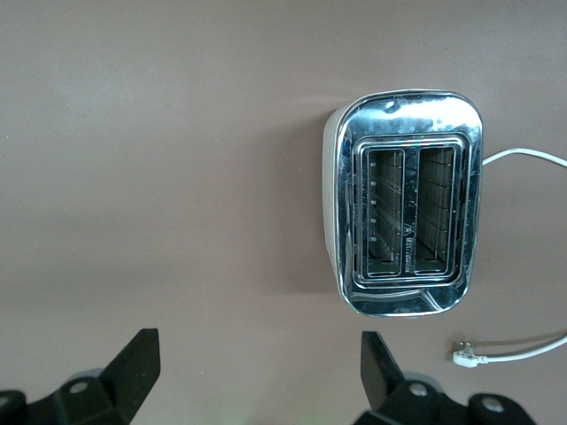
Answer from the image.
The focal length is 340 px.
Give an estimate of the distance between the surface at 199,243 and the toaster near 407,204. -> 34.4 centimeters
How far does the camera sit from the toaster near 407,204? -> 36.1 centimeters
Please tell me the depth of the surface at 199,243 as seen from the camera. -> 56.5 centimeters
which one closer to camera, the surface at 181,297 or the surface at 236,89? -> the surface at 236,89
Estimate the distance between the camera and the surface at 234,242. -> 56.4 centimeters
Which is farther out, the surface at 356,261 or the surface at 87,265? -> the surface at 87,265
